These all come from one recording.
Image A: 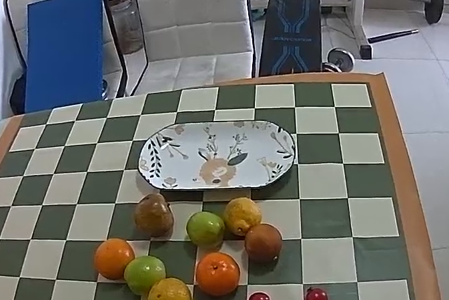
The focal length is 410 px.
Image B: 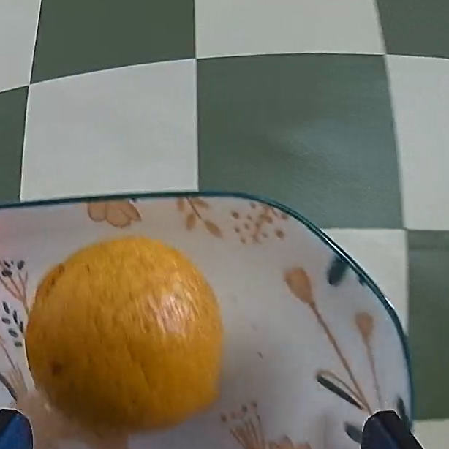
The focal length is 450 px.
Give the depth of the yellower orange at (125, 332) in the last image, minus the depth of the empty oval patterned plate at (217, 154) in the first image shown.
-61.5 cm.
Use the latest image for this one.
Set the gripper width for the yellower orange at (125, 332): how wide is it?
Roughly 5.6 cm.
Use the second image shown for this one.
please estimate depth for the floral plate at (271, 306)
Roughly 15.7 cm.
